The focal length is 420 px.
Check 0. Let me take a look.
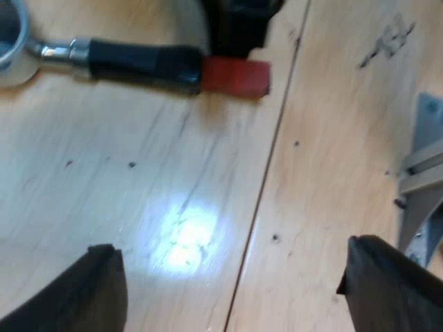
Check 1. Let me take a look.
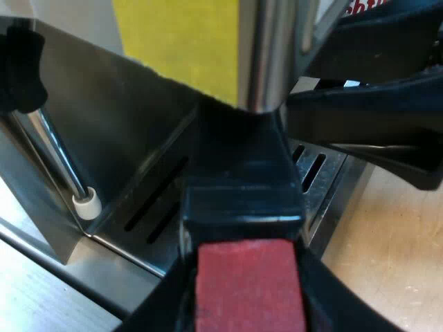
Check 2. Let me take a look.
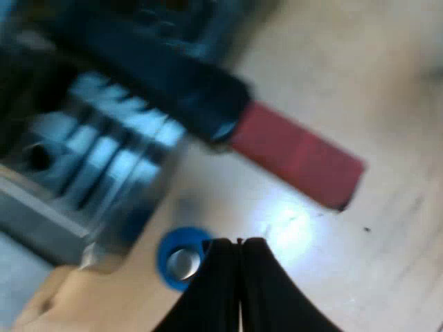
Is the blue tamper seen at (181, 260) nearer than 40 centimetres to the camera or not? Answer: yep
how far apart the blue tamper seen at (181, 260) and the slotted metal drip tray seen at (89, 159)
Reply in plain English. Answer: Approximately 9.2 centimetres.
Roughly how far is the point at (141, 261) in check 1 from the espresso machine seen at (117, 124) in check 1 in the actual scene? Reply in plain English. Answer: They're about 7.8 centimetres apart.
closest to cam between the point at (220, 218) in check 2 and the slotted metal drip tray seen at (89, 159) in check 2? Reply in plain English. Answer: The slotted metal drip tray seen at (89, 159) in check 2 is nearer.
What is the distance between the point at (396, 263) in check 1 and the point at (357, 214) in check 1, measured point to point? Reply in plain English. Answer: Roughly 4.5 centimetres in a straight line.
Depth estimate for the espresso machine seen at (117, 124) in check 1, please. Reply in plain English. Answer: 23.3 centimetres, roughly.
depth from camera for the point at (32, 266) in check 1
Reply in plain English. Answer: The depth is 24.1 centimetres.
